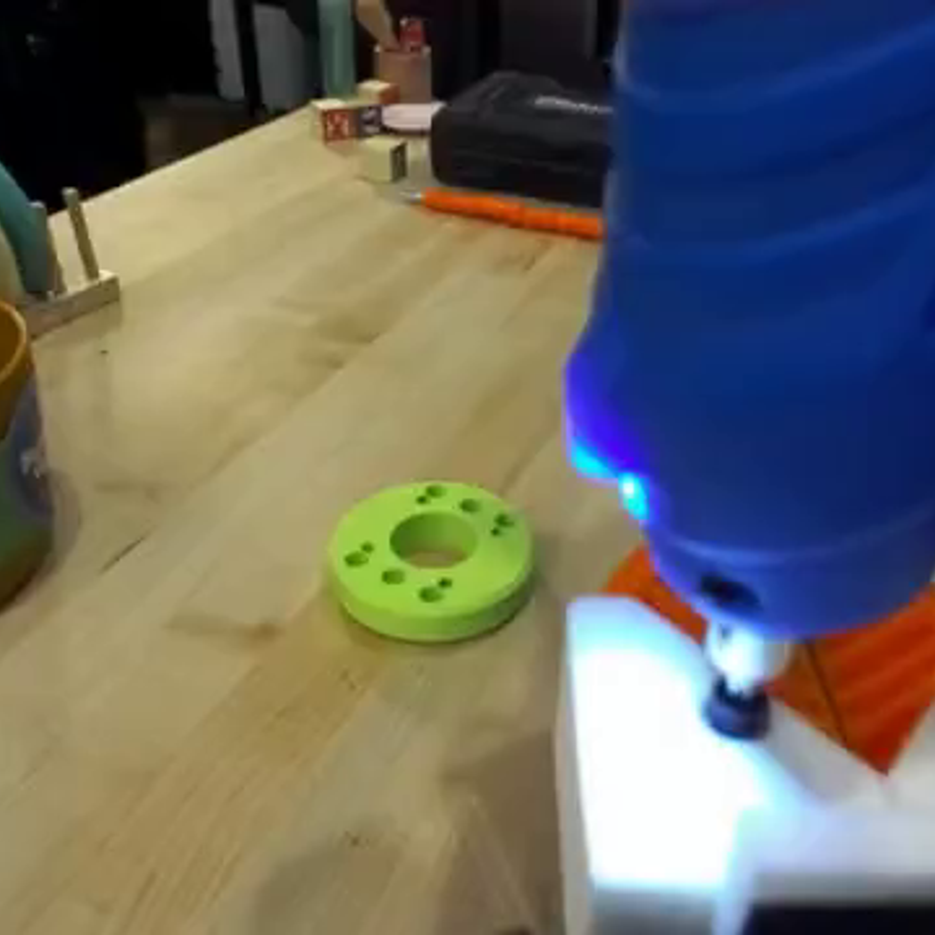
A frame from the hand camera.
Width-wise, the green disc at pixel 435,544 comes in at 86 mm.
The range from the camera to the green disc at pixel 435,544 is 425 mm.
